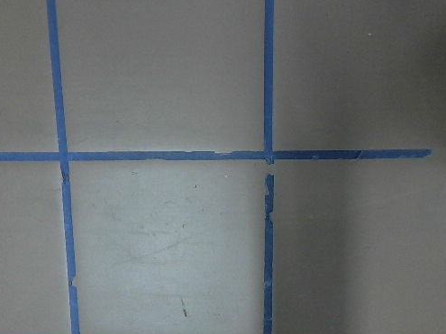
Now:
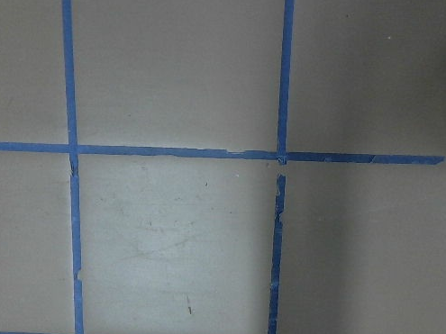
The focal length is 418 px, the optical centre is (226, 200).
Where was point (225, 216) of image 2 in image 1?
[216, 217]
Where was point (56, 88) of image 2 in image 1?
[45, 97]
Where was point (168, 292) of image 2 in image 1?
[163, 295]
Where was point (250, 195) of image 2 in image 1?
[239, 196]
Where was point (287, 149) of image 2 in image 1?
[274, 148]
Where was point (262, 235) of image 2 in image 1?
[253, 235]
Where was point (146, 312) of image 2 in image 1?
[141, 316]
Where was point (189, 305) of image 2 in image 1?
[184, 308]
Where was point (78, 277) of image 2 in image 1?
[73, 284]
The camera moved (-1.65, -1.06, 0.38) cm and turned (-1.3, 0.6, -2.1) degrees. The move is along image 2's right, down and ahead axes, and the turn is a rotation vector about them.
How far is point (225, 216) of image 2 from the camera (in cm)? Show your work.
Match in image 1: (216, 217)
Lens distortion: small
With the camera's turn undone = (216, 217) rotated by (1.3, -0.6, 2.1) degrees = (211, 207)
Parallax in x = 211 − 225 = -14 px
Pixels from centre = 211 − 226 = -15 px
Depth = (focal length × move right − pixels from centre × move ahead) ÷ parallax = (418 × (-1.65) − (-15) × 0.38) ÷ (-14) = (-689.7 − (-5.7)) ÷ (-14) = -684 ÷ (-14) = 48.9 cm
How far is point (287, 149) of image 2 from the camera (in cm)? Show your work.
Match in image 1: (274, 148)
Lens distortion: small
With the camera's turn undone = (274, 148) rotated by (1.3, -0.6, 2.1) degrees = (272, 140)
Parallax in x = 272 − 287 = -15 px
Pixels from centre = 272 − 226 = 46 px
Depth = (focal length × move right − pixels from centre × move ahead) ÷ parallax = (418 × (-1.65) − 46 × 0.38) ÷ (-15) = (-689.7 − 17.48) ÷ (-15) = -707.18 ÷ (-15) = 47.1 cm
